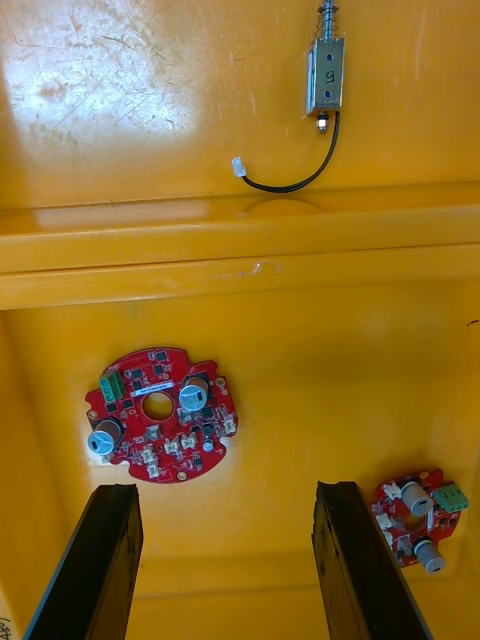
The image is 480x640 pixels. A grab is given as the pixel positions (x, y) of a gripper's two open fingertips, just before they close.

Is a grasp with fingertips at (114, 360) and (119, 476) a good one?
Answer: Yes

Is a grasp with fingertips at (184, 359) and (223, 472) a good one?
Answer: Yes

